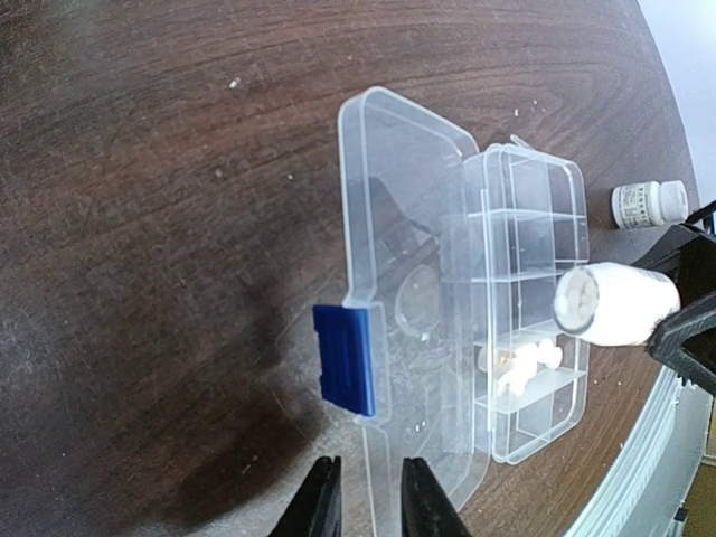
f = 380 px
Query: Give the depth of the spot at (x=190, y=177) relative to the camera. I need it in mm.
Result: approximately 92 mm
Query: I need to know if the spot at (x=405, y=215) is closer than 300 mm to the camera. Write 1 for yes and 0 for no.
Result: 1
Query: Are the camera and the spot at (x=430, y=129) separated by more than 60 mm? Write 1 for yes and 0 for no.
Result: 1
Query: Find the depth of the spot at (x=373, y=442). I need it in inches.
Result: approximately 4.8 in
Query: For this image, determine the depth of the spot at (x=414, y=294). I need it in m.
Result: approximately 0.130 m
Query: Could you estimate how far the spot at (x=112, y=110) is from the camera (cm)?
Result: approximately 7.9 cm
